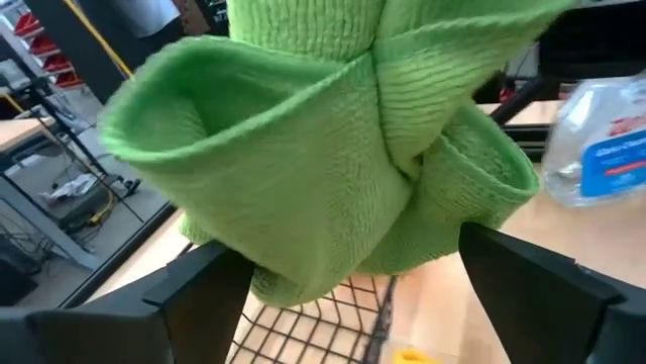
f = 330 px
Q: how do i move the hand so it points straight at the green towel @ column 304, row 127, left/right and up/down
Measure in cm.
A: 1.4 left, 4.3 up
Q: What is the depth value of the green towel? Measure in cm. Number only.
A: 6.8
